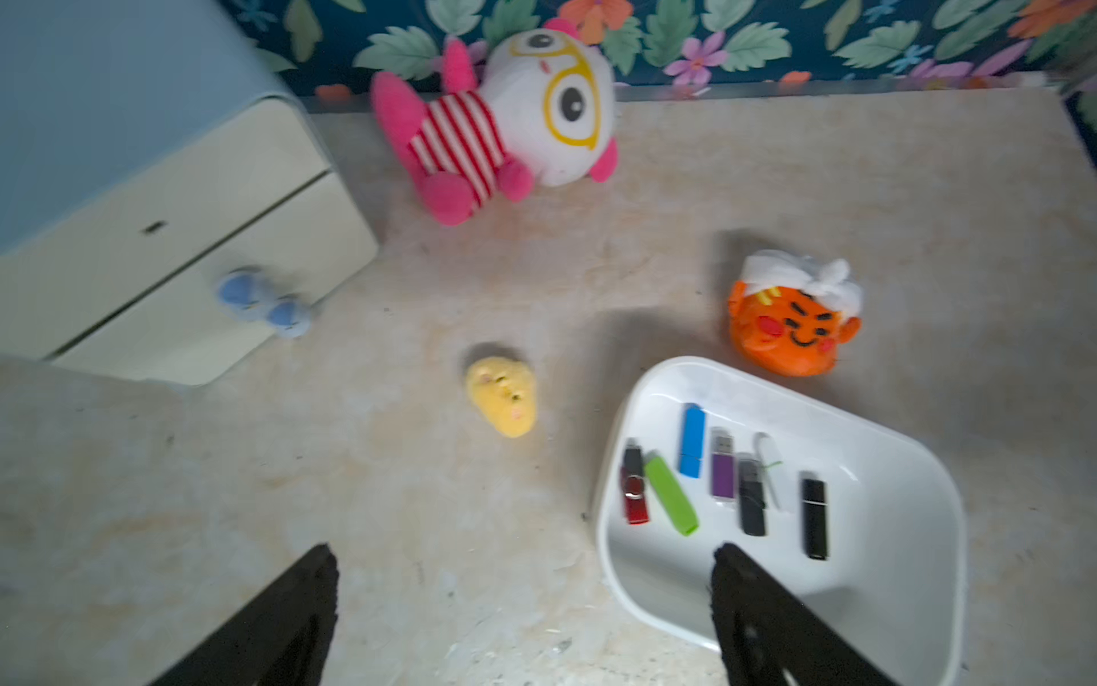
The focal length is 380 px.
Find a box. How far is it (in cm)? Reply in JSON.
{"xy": [878, 535], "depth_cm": 28.9}
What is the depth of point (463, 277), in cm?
33.6
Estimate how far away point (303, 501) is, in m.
0.286
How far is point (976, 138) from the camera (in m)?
0.436
